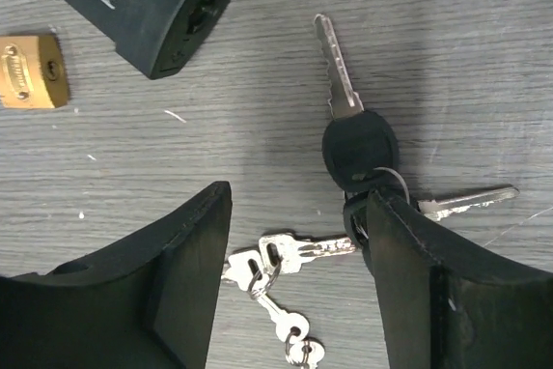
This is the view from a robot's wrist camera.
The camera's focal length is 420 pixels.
[request] If you stood facing the lens, would the brass padlock located at [24, 57] be on your right compared to the black-headed metal key located at [359, 142]?
[reply] yes
[request] Would moving the gripper right in the camera's view bring it closer to the brass padlock located at [24, 57]?
[reply] no
[request] If you slide a card upward over the picture from the bottom, which of the brass padlock located at [24, 57] or the black-headed metal key located at [359, 142] disappears later?
[reply] the brass padlock
